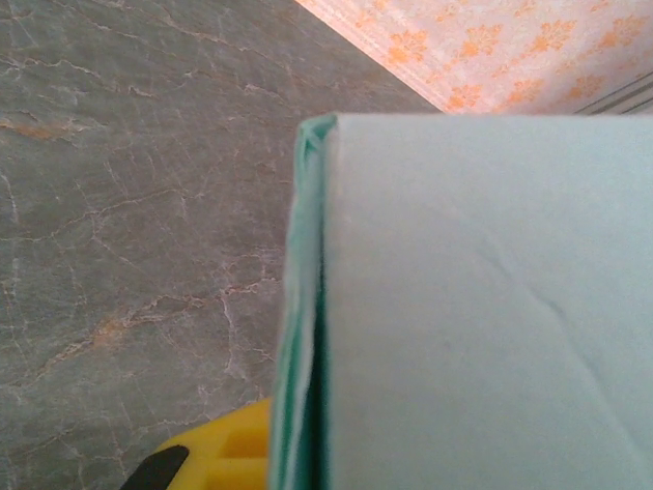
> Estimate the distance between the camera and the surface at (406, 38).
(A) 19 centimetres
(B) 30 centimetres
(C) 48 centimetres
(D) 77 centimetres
C
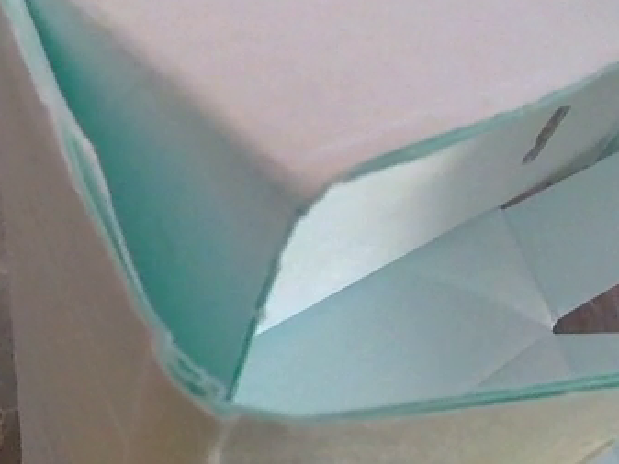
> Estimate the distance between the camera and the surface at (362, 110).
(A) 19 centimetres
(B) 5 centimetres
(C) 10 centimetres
B
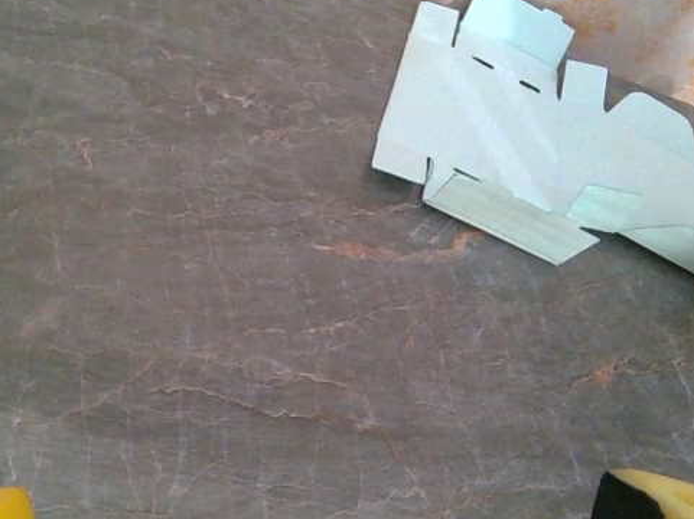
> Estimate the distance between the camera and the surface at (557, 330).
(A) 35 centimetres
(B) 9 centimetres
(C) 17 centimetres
A
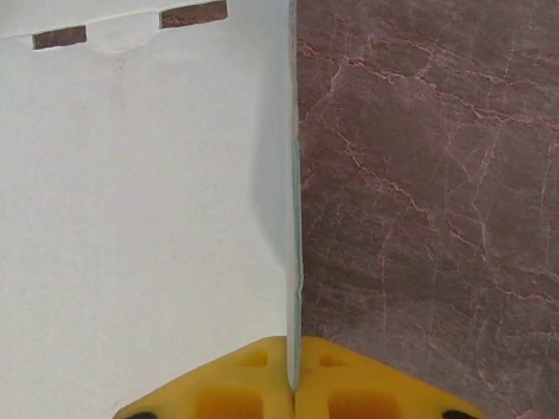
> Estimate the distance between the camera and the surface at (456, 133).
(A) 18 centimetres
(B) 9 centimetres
A
